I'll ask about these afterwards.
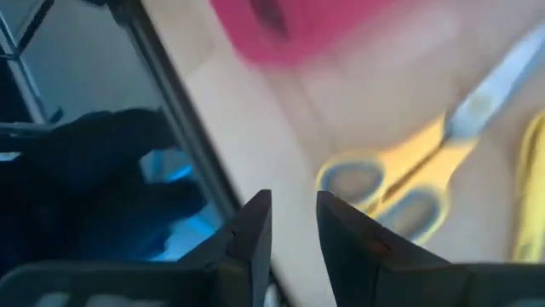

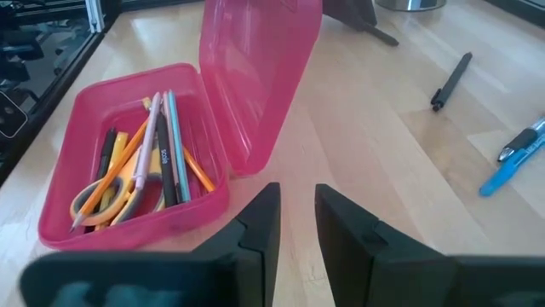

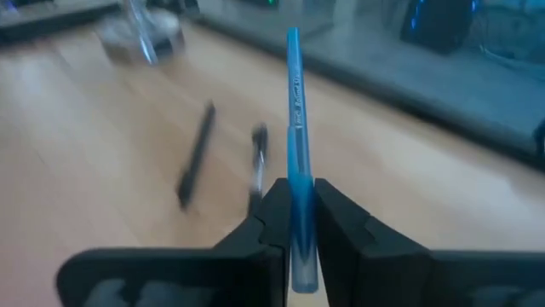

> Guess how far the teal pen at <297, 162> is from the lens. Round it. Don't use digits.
Ten centimetres
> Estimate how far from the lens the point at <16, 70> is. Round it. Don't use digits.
Thirty-nine centimetres
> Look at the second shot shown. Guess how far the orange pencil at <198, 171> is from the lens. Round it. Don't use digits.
Twenty-six centimetres
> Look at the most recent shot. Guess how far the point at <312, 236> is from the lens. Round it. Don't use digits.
Nine centimetres
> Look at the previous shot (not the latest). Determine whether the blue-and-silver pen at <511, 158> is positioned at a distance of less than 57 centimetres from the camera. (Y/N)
Y
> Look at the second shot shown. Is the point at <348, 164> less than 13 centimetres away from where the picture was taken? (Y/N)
N
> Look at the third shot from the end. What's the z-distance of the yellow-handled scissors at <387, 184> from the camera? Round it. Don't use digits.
Seventeen centimetres
